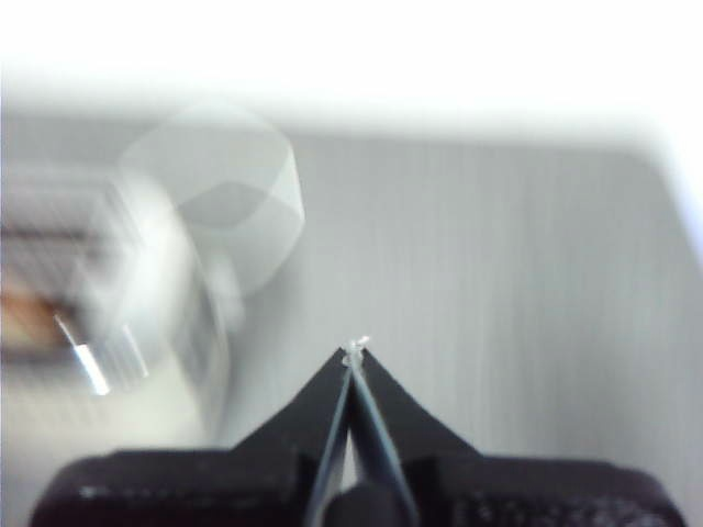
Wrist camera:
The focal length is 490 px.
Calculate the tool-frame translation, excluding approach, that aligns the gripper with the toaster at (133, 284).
left by 16.1 cm, then down by 7.1 cm
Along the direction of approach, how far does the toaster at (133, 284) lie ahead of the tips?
21.0 cm
